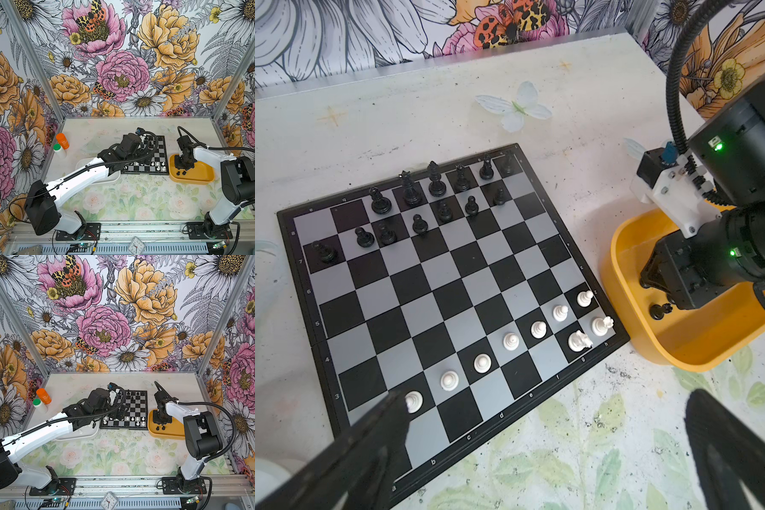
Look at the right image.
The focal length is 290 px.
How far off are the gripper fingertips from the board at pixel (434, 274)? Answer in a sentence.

The board at pixel (434, 274) is 24.8 cm away.

